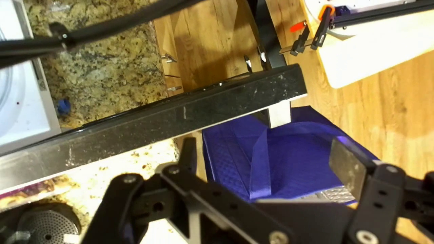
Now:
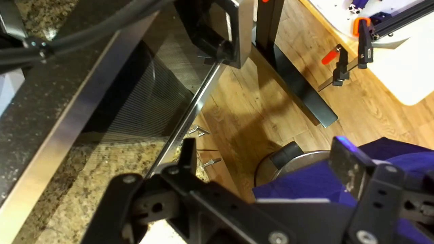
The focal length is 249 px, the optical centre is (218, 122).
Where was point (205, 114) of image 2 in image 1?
[177, 39]
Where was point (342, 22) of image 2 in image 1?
[314, 3]
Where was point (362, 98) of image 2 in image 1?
[316, 66]
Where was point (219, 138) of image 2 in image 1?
[184, 66]
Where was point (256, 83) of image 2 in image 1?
[232, 23]
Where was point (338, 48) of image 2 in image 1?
[305, 23]
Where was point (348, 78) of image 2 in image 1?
[302, 52]
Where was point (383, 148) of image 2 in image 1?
[303, 114]
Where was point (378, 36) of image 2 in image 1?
[334, 27]
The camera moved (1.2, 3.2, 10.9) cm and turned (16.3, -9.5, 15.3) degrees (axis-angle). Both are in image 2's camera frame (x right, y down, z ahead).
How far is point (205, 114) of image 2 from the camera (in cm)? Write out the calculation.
Same point in image 1: (177, 39)
Lens distortion: small
Corrected for the turn = (177, 39) rotated by (-16.3, 9.5, -15.3) degrees = (209, 120)
Parallax in y = 120 - 114 = 6 px, too small to triangulate
Estimated depth ≈ 129.0 cm
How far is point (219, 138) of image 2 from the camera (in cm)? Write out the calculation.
Same point in image 1: (184, 66)
Lens distortion: small
Corrected for the turn = (184, 66) rotated by (-16.3, 9.5, -15.3) degrees = (222, 142)
Parallax in y = 142 - 138 = 4 px, too small to triangulate
Estimated depth ≈ 126.8 cm
